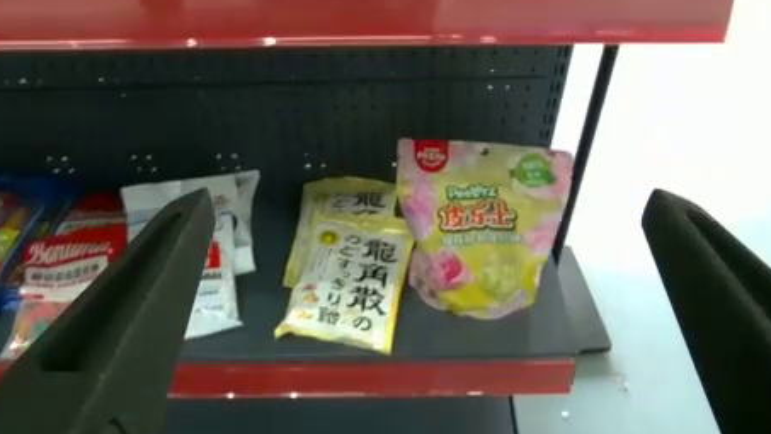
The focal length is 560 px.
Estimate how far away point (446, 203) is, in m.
0.57
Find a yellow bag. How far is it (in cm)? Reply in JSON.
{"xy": [348, 262], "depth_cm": 67.0}
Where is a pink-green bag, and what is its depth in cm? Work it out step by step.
Pixel: (484, 227)
Edges: (409, 227), (557, 233)
Apparent size = √((557 − 409)² + (233 − 227)²) = 148 px
True size ≈ 15.0 cm
Distance from the camera = focal length × true size / apparent size = 560 × 15.0 / 148 = 56.8 cm
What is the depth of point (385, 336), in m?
0.61
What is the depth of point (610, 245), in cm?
136.9
